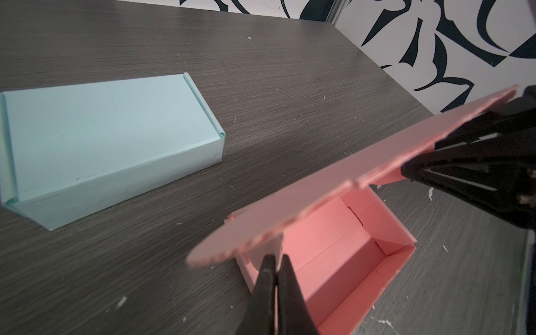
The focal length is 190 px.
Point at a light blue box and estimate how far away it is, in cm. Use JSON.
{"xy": [97, 142], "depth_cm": 15.4}
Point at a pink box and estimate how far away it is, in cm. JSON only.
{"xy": [343, 263], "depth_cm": 20.5}
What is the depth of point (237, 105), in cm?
28.9
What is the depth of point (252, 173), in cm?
23.3
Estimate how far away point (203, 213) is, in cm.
19.0
